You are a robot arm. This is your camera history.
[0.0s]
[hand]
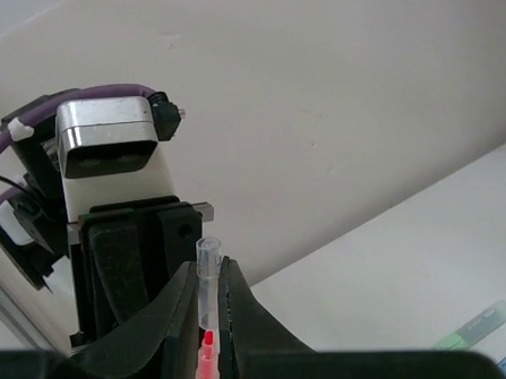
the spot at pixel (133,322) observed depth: 90 mm
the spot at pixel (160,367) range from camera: 65 mm
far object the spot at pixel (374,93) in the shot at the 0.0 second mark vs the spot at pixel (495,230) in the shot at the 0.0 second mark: the spot at pixel (374,93) in the shot at the 0.0 second mark
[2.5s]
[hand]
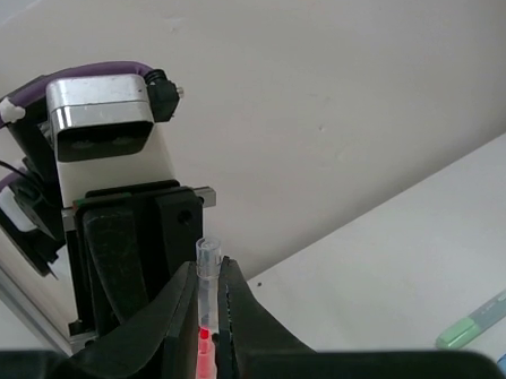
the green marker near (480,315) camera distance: 508 mm
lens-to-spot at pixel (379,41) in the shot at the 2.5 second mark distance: 751 mm
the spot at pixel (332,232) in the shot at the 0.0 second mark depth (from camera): 846 mm
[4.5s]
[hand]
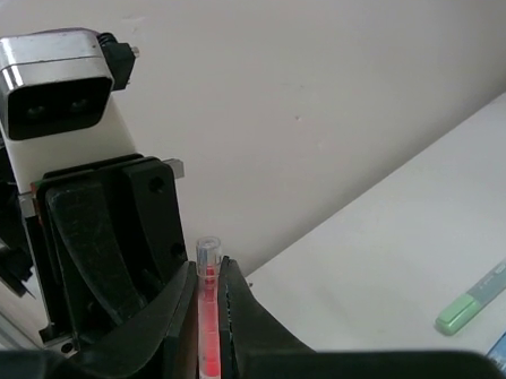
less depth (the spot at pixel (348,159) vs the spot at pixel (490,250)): the spot at pixel (490,250)
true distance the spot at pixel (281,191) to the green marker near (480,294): 372 mm
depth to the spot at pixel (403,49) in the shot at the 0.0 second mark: 778 mm
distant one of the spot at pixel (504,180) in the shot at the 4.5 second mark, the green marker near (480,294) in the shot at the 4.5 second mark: the spot at pixel (504,180) in the shot at the 4.5 second mark
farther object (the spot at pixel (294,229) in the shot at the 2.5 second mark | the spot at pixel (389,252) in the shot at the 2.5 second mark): the spot at pixel (294,229) in the shot at the 2.5 second mark
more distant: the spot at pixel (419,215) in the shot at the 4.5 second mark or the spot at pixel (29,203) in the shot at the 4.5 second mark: the spot at pixel (419,215) in the shot at the 4.5 second mark
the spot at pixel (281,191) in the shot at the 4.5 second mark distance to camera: 777 mm
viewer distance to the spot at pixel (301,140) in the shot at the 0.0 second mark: 781 mm
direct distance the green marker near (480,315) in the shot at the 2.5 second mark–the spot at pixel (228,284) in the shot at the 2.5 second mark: 487 mm
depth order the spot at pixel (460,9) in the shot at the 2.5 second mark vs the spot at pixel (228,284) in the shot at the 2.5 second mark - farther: the spot at pixel (460,9) in the shot at the 2.5 second mark
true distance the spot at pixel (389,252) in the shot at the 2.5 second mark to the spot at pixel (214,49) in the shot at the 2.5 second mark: 410 mm
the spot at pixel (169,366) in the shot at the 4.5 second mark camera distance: 66 mm
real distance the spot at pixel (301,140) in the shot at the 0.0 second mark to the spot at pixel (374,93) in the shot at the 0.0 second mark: 149 mm
